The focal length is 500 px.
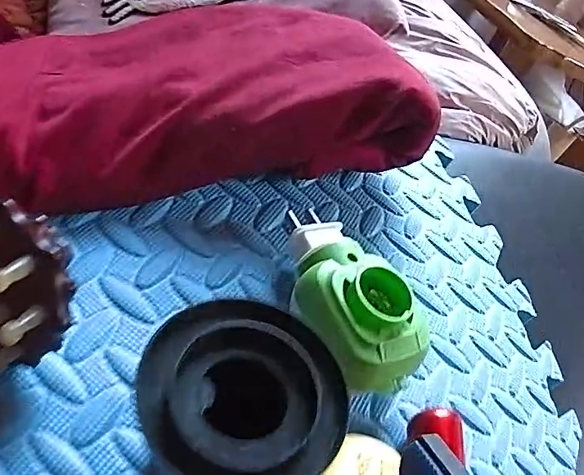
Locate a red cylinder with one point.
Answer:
(434, 427)

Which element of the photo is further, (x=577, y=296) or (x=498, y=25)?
(x=498, y=25)

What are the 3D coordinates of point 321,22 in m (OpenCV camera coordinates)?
(0.024, -0.139, 0.306)

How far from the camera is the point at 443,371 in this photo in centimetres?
24.2

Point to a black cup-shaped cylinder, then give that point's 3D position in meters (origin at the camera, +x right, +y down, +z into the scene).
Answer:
[242,399], at (-0.013, 0.044, 0.131)

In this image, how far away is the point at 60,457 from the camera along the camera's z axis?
0.152 meters

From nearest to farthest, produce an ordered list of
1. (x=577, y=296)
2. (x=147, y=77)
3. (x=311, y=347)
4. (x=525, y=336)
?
(x=311, y=347), (x=147, y=77), (x=525, y=336), (x=577, y=296)

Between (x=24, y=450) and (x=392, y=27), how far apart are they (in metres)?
0.480

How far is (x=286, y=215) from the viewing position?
269mm

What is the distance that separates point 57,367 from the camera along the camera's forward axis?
6.81 inches

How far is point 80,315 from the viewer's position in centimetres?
19.0

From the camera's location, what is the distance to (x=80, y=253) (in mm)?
210

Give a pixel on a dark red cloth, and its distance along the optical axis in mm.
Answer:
(152, 112), 229 mm

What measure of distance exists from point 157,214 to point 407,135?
0.146m

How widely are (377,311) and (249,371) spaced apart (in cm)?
7.2

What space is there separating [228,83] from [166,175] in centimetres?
5.7

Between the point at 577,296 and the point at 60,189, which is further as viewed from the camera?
the point at 577,296

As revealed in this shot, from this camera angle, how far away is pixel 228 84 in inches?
9.62

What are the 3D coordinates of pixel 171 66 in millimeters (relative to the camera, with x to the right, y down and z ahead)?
(-61, -92, 253)

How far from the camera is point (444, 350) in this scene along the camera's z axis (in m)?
0.249
